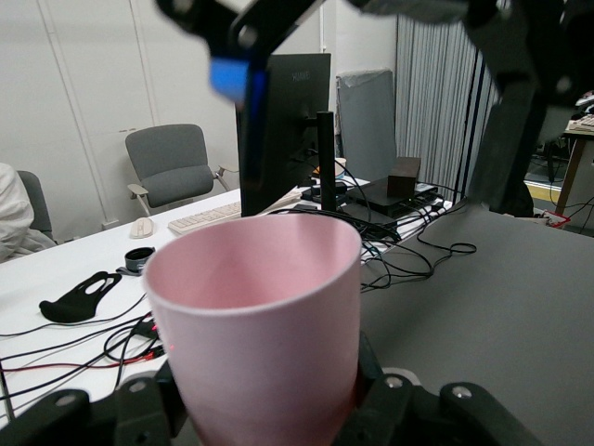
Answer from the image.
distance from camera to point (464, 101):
2.128 m
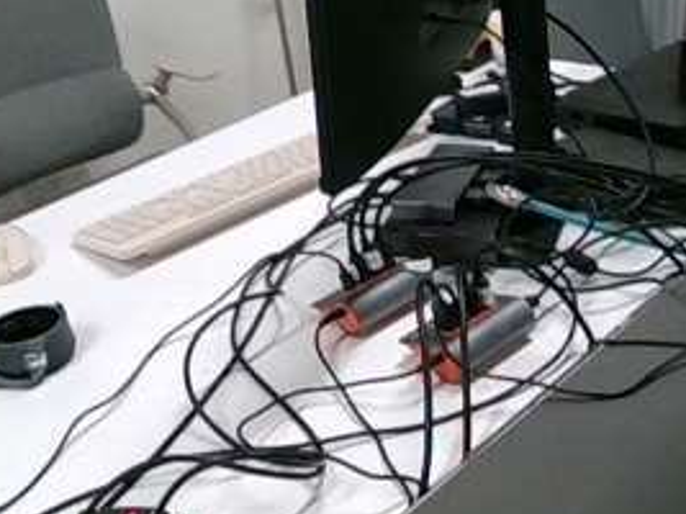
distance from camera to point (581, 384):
0.732 m
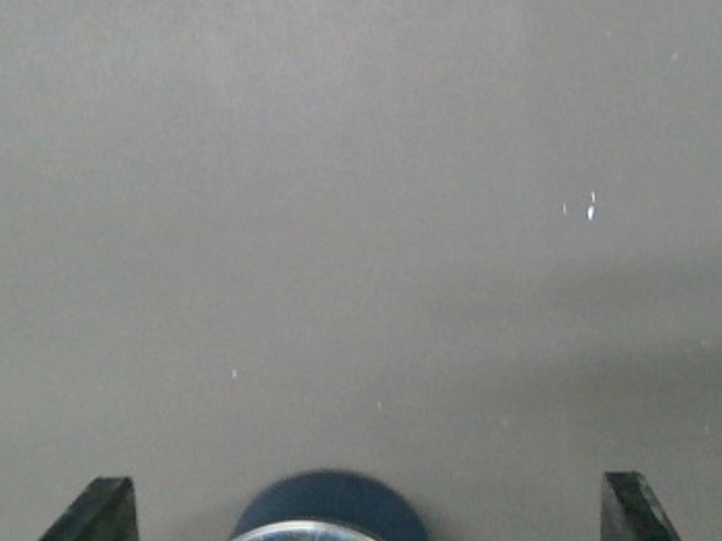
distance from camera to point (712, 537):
0.590 m
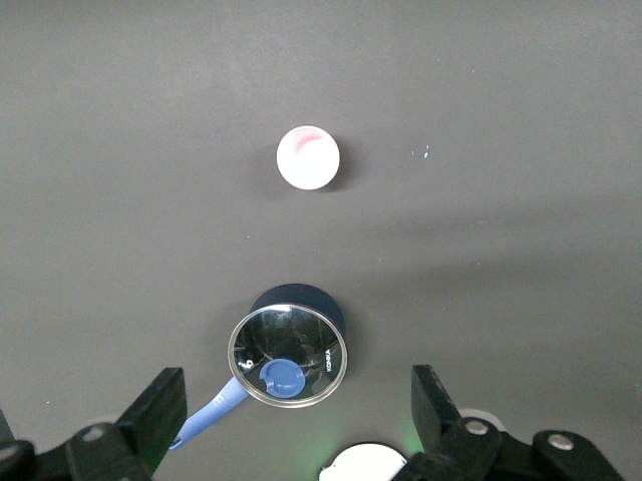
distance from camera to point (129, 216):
0.595 m
